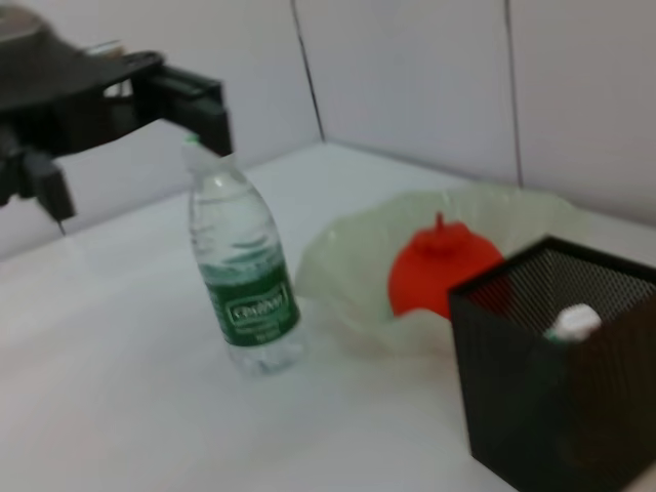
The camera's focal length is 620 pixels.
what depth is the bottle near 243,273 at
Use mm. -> 417 mm.
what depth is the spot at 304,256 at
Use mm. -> 487 mm.
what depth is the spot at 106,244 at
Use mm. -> 771 mm.
